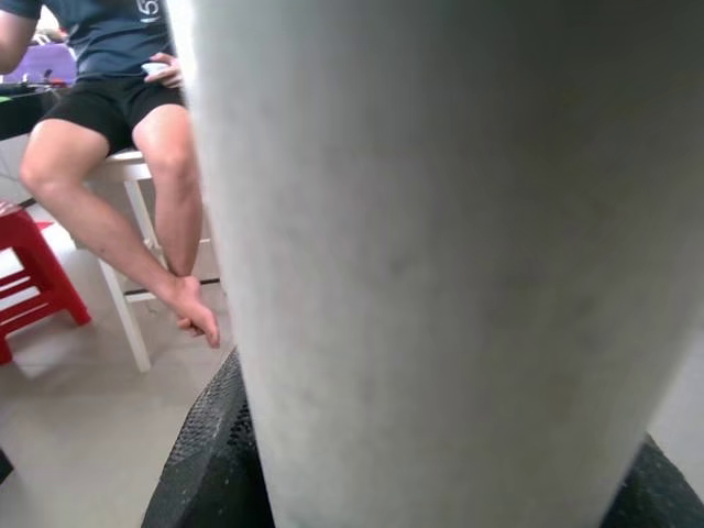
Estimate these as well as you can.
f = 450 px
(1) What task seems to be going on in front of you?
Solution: A large, pale grey surface is right up against your camera, but the photo doesn't make clear what task is being done.
(2) At what distance from the camera does the leg near column 441, row 265 appear? Reply in plain English.
Solution: The leg near column 441, row 265 sits about 0.049 m away.
(3) Give me the direct distance from the surface at column 563, row 338 to the leg near column 441, row 265. Reply in plain English.
Solution: It comes to 0.017 m.
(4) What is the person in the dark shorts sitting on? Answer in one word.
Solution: Stool
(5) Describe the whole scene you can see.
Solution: A smooth, pale grey object fills most of the view and looks blurry because it is so close, with dark textured material showing near its lower edges. On the left, a barefoot person in a dark T-shirt and black shorts sits with their ankles crossed. A red plastic stool stands on the light-coloured floor at the left edge.
(6) What's the z-distance of the surface at column 493, row 463 from the camera? Reply in plain English.
Solution: It's roughly 0.059 m from the lens.
(7) What distance is the surface at column 287, row 400 from the camera at? Reply in plain English.
Solution: It's about 0.062 m away.
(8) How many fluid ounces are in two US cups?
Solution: Two US cups hold 16 US fluid ounces.
